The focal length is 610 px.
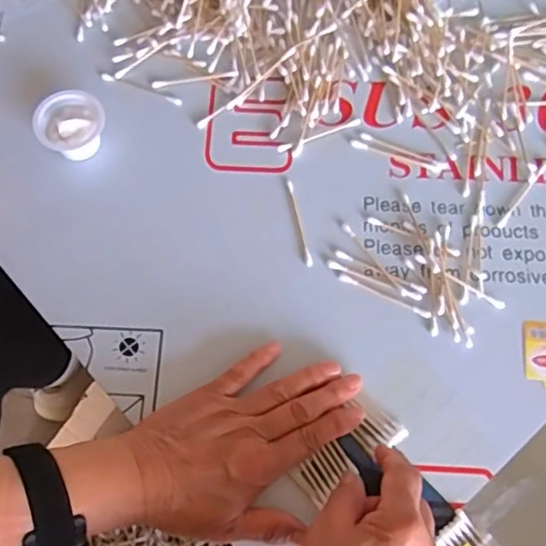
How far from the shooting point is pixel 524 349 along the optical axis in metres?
0.441

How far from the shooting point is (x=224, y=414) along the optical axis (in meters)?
0.395

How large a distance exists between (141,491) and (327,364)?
15.3 centimetres

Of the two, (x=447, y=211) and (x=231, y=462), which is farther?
(x=447, y=211)

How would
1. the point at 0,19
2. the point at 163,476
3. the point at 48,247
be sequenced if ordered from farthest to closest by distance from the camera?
the point at 0,19 → the point at 48,247 → the point at 163,476

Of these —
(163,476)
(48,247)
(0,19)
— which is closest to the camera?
(163,476)

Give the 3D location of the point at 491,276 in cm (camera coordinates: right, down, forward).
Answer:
(16.3, 0.4, 46.1)

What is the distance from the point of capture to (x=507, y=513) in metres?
0.397

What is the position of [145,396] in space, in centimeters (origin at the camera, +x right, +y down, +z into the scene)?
(-9.0, 8.8, 42.2)

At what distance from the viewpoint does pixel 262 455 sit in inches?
15.05

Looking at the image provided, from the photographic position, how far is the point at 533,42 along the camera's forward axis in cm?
53.6

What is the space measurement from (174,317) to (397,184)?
0.205m

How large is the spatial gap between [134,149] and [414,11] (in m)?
0.251

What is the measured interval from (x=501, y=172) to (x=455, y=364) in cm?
16.4

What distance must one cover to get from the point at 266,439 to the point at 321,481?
0.160 ft

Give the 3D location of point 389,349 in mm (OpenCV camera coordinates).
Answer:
(84, 56, 437)

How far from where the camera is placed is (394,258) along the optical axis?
0.467m

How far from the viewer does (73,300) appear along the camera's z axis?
450mm

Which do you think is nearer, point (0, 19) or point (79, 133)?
point (79, 133)

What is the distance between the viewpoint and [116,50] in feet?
1.738

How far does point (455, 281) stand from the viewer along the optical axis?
0.456 m

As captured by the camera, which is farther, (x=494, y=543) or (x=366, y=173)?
(x=366, y=173)

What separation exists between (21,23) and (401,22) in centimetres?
32.6
